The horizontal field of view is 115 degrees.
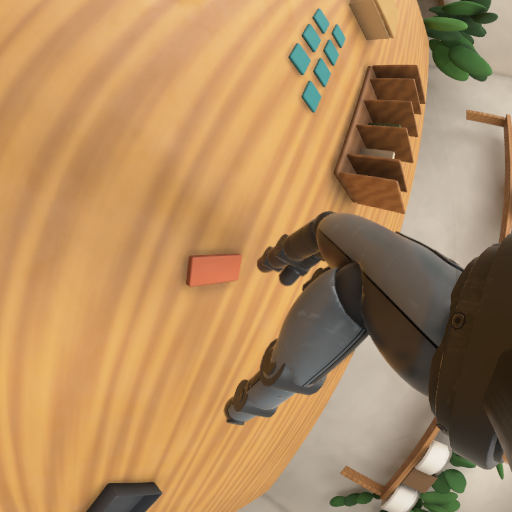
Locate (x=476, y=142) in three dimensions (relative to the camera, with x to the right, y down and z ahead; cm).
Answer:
(172.8, -88.9, 132.6)

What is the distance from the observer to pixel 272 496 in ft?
4.999

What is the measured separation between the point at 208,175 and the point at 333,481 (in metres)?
2.176

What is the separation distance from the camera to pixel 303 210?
0.325 meters

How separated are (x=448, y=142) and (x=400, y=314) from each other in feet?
7.419

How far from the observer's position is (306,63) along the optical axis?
243 millimetres

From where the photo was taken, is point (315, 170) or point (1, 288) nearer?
point (1, 288)

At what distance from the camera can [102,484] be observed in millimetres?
192

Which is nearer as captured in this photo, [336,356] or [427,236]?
[336,356]

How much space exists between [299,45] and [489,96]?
2536 mm

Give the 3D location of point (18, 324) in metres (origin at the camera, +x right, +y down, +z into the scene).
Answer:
(-0.168, 0.049, 0.121)

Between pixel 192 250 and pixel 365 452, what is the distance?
1.928 metres

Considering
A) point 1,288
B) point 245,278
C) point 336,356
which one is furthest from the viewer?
point 245,278

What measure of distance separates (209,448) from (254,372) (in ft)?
0.541

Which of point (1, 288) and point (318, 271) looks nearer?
point (1, 288)

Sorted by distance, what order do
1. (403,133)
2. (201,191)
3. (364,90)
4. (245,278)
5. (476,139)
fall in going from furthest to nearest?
(476,139) → (364,90) → (403,133) → (245,278) → (201,191)

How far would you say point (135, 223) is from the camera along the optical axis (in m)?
0.175

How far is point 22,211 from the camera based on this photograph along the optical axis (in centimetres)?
11.1

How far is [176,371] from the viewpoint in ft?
0.798

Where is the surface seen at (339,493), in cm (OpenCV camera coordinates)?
(62.9, 178.8, 125.4)

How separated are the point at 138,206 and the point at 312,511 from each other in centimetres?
244.7

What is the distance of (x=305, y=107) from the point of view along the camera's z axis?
272 millimetres

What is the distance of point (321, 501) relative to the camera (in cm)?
129.4
